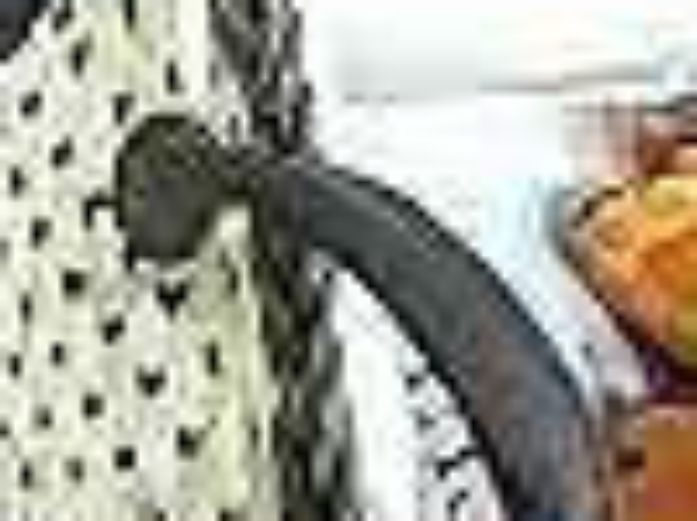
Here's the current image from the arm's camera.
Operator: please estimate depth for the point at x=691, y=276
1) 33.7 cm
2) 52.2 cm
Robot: 1
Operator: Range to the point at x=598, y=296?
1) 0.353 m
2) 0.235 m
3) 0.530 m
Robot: 1
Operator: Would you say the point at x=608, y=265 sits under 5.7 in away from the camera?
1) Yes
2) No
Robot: 2
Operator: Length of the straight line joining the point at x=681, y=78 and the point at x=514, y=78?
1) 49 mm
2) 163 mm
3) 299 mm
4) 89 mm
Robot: 4
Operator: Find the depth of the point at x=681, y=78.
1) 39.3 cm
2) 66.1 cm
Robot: 1
